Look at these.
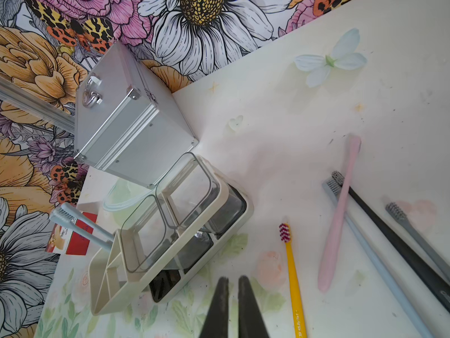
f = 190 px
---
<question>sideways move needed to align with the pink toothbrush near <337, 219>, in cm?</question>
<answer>13.1 cm to the right</answer>
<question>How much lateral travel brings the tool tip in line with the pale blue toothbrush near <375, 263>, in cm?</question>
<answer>15.8 cm to the right</answer>
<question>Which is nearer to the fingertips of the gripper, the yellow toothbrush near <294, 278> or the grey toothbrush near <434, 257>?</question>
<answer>The yellow toothbrush</answer>
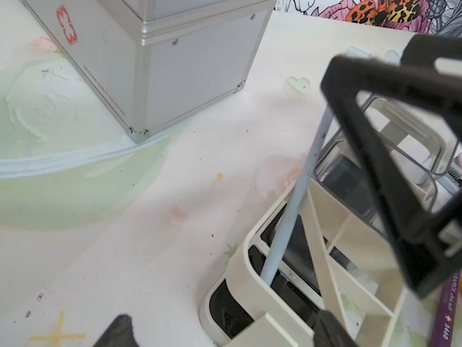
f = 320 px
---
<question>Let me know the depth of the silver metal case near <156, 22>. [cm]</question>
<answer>22.7 cm</answer>
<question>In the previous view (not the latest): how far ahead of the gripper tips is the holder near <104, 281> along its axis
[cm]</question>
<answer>10.3 cm</answer>
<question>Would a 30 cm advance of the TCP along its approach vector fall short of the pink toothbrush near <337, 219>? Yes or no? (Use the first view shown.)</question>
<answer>No</answer>
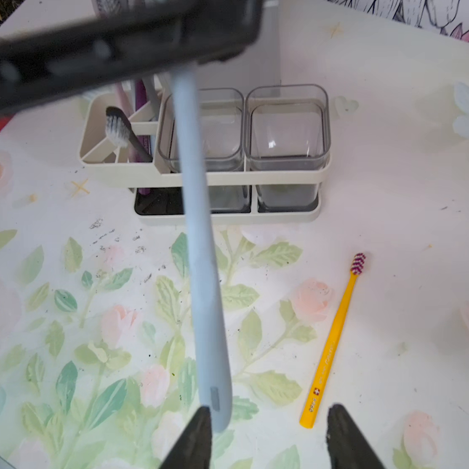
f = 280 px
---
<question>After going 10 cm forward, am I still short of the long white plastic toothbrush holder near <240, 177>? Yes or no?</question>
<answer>Yes</answer>
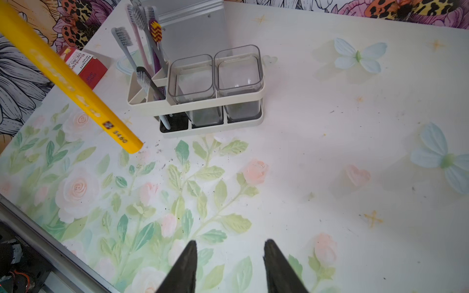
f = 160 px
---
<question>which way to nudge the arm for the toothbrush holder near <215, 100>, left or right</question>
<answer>Left</answer>
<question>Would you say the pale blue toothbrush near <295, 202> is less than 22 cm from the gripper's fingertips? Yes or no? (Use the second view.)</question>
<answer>Yes</answer>
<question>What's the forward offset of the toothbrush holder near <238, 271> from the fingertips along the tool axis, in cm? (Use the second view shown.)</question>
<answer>6.3 cm</answer>
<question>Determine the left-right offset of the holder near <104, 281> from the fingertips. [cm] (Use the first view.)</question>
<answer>17.2 cm to the left</answer>
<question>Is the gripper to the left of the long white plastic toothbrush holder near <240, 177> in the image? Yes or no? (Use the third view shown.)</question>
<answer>No</answer>
